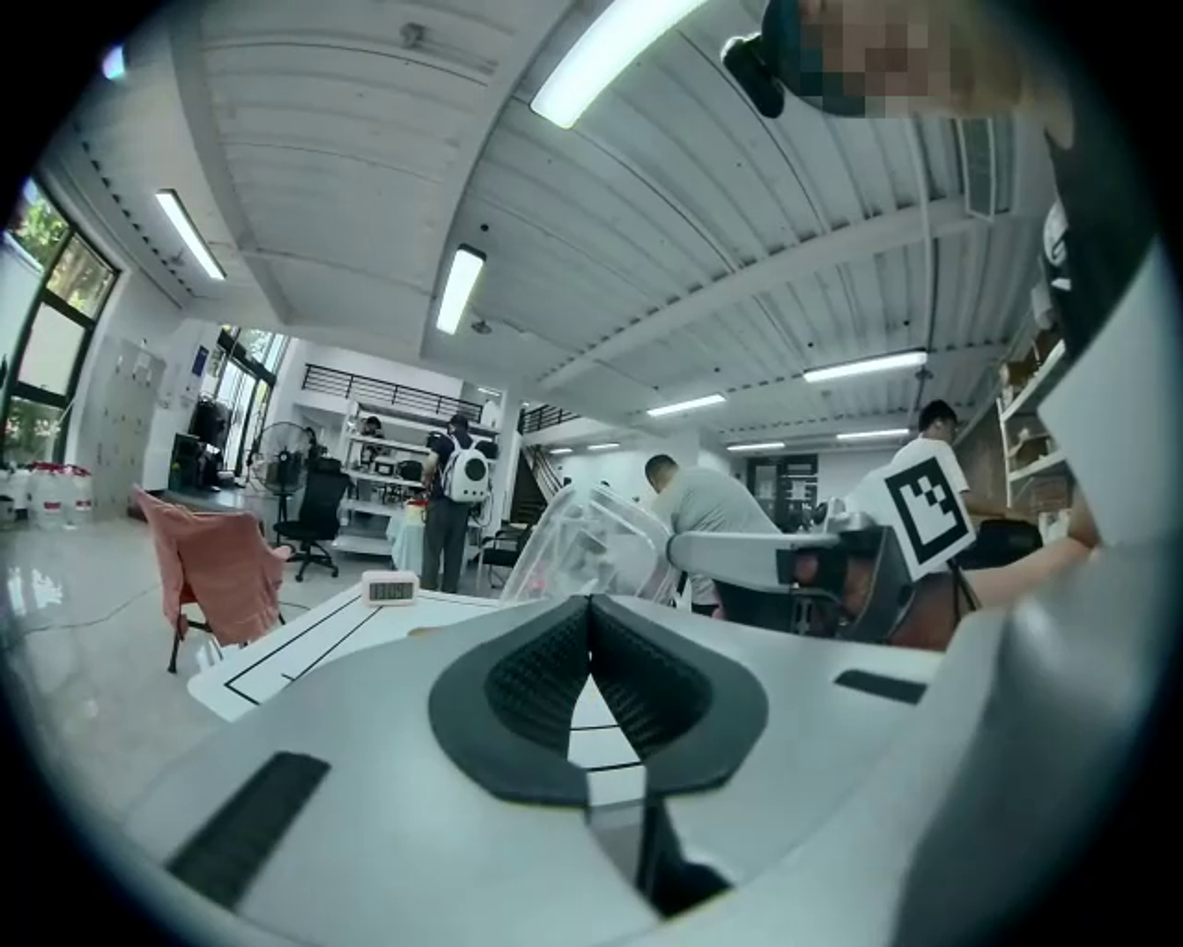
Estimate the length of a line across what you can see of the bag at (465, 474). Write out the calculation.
Actual size ~ 42.8 cm
Edge pixels: (465, 448), (465, 502)
Apparent size = 502 - 448 = 54 px
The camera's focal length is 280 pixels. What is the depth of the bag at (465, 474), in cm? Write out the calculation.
Depth = focal length * actual size / apparent size = 280 * 42.8 / 54 = 221.9 cm
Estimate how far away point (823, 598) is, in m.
0.13
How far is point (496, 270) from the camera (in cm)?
204.0
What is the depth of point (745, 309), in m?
2.14
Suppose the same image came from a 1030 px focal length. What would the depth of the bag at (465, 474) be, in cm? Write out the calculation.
Depth = focal length * actual size / apparent size = 1030 * 42.8 / 54 = 816.4 cm
